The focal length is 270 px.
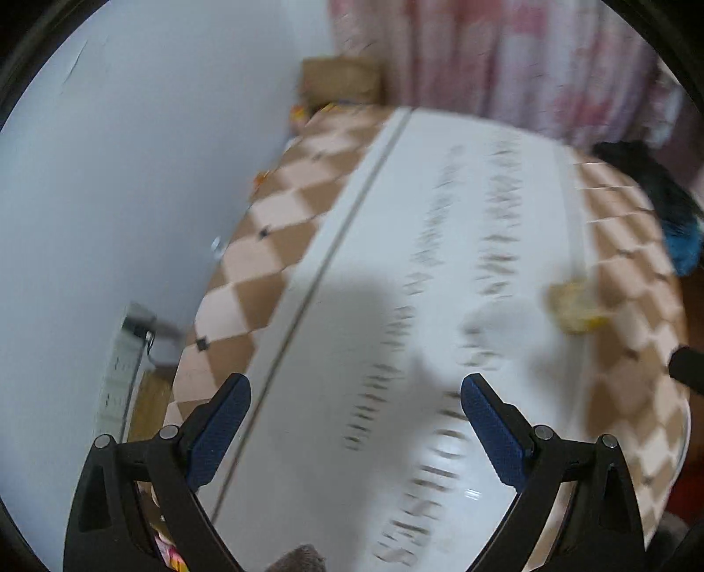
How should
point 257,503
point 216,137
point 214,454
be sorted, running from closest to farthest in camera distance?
1. point 214,454
2. point 257,503
3. point 216,137

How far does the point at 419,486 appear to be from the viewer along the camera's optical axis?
13.6cm

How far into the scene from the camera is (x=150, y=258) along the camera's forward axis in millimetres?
451

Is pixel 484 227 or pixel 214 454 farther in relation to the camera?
pixel 484 227

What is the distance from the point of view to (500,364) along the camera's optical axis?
0.526 ft

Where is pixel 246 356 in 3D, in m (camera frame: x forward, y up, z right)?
(0.188, -0.043, -0.081)

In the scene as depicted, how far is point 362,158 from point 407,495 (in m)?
0.30

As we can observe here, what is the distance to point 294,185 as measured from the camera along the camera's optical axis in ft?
0.84

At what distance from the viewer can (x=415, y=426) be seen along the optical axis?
15.4 centimetres

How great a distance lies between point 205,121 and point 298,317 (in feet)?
1.98

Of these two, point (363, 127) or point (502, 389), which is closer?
point (502, 389)

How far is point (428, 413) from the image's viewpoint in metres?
0.16

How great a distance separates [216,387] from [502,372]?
207 mm

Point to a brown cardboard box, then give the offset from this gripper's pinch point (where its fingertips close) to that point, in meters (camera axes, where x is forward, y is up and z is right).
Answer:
(341, 82), offset (0.584, 0.782, -0.045)

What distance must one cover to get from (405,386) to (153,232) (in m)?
0.57

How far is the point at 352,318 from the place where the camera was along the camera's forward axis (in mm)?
189

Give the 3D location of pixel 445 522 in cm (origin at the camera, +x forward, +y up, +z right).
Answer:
(12.2, -14.4, 5.8)

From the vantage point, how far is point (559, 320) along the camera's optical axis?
0.16 m
